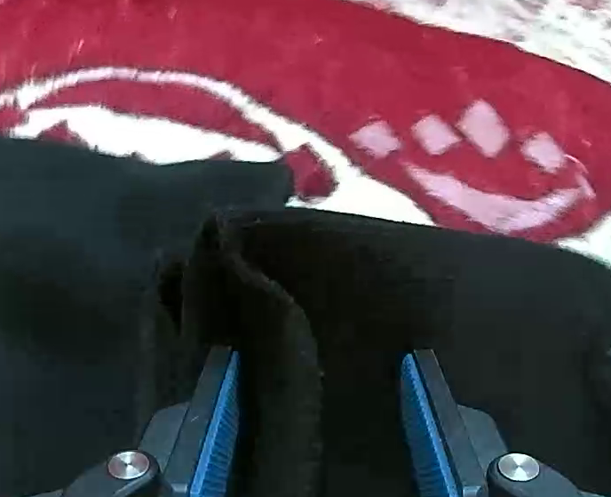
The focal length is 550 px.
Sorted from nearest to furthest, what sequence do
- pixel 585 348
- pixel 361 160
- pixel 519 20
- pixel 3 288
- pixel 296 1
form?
1. pixel 3 288
2. pixel 585 348
3. pixel 361 160
4. pixel 296 1
5. pixel 519 20

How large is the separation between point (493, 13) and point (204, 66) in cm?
24.2

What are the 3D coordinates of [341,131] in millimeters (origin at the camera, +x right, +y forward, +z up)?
(14, 206, 45)

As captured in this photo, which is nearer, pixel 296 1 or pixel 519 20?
pixel 296 1

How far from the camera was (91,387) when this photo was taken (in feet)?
0.40

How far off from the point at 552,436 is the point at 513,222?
99 millimetres

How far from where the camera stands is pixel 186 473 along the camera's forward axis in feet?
0.26

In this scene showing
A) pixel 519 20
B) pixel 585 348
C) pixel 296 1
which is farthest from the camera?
pixel 519 20

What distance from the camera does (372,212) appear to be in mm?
193

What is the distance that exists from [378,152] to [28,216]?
12.9 centimetres

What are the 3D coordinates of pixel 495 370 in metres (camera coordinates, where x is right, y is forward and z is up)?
(0.048, 0.132, -0.031)

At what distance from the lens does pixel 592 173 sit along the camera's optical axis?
0.24 m

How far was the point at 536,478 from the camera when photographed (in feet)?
0.24

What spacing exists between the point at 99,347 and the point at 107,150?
76mm

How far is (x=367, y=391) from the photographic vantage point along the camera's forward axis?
0.12 metres

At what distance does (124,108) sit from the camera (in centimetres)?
18.2

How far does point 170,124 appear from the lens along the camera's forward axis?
0.604 feet

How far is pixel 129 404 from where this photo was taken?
0.12 meters

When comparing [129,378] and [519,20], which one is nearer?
[129,378]

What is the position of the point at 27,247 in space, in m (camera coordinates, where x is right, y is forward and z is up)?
(-0.070, 0.125, 0.000)

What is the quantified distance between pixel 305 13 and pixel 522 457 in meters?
0.22

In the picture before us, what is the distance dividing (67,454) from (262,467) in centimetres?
4.6
